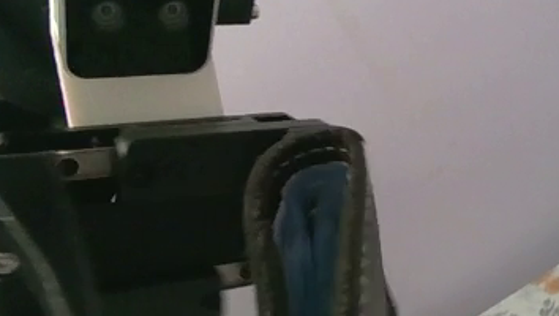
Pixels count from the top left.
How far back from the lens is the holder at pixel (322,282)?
8.1 centimeters

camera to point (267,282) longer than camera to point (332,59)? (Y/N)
N

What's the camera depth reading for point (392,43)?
76.3 centimeters

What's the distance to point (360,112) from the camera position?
78.4 centimeters

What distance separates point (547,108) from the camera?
78.7 centimeters

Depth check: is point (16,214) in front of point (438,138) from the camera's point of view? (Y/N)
Y

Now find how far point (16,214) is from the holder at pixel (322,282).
10.9 centimeters

